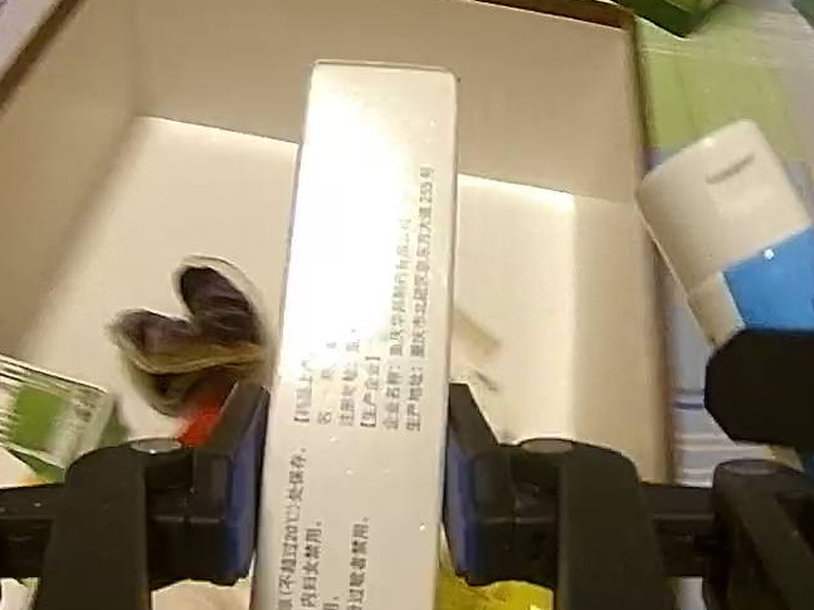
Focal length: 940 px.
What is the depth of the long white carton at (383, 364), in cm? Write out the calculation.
Physical span ≈ 2.5 cm
Opposite edges: (277, 356), (447, 369)
Span in the image = √((447 − 277)² + (369 − 356)²) = 170 px
Distance from the camera = focal length × physical span / span in the image = 940 × 2.5 / 170 = 13.8 cm
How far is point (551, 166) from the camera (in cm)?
47.5
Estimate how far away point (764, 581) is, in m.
0.073
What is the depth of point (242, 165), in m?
0.481
